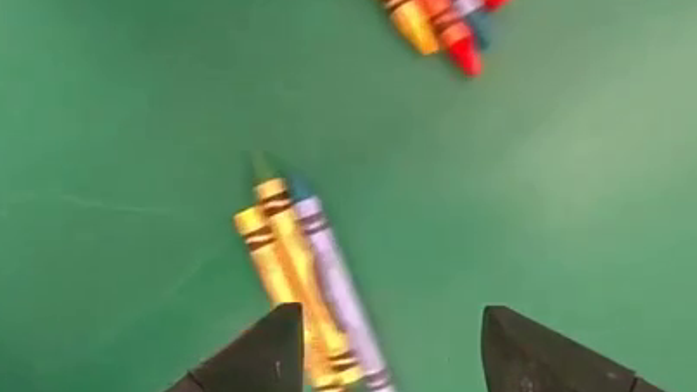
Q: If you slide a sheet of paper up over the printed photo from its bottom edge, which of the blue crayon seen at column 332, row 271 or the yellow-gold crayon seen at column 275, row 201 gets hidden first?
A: The blue crayon.
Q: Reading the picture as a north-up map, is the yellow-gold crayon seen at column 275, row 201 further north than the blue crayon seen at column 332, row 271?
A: Yes.
